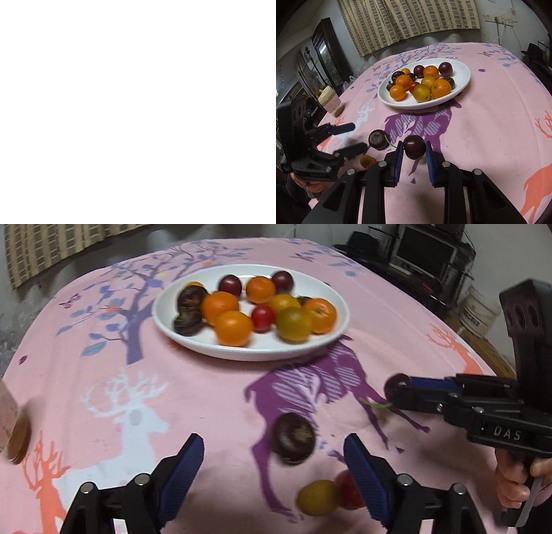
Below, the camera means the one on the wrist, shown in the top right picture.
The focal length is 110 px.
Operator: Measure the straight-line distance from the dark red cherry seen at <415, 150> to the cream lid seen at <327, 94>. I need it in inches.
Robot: 15.7 in
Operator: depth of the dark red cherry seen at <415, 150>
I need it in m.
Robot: 0.111 m
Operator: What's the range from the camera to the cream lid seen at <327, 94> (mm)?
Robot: 298 mm
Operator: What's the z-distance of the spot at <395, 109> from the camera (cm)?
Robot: 24.7 cm
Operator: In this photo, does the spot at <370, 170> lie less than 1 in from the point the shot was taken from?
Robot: no
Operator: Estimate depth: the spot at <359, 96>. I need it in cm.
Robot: 39.4 cm
